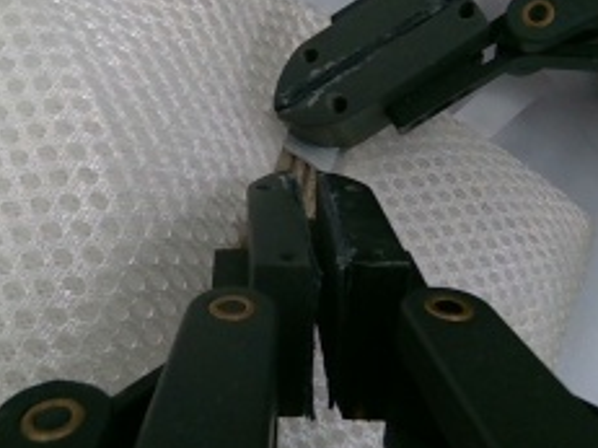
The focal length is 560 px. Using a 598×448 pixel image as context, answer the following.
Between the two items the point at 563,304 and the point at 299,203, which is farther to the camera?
the point at 563,304

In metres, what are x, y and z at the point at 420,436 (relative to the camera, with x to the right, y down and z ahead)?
(0.015, 0.026, 0.071)

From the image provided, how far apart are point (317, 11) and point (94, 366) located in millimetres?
94

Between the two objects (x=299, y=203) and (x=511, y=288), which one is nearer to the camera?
(x=299, y=203)

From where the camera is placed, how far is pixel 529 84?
173 mm

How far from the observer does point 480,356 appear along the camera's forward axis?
62mm

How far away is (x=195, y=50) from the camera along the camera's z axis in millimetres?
115

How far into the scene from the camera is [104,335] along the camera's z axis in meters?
0.085

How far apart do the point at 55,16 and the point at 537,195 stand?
0.115 meters

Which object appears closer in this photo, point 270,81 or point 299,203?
point 299,203

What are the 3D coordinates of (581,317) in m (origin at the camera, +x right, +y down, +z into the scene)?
(0.074, 0.024, 0.155)

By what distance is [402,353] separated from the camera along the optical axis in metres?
0.069

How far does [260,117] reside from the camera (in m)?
0.120

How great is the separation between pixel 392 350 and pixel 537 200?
0.081 m

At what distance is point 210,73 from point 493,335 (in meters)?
0.078

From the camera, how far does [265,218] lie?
0.274ft

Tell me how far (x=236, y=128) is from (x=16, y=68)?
1.70 inches

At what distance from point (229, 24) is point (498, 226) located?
7.6 centimetres

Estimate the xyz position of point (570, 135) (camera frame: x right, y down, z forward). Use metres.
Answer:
(0.081, -0.027, 0.175)

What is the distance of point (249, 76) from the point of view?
0.395 ft

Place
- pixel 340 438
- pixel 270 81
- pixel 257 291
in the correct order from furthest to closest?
1. pixel 270 81
2. pixel 340 438
3. pixel 257 291

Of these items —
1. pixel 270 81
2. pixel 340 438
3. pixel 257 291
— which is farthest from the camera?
pixel 270 81

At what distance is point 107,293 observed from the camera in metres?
0.089
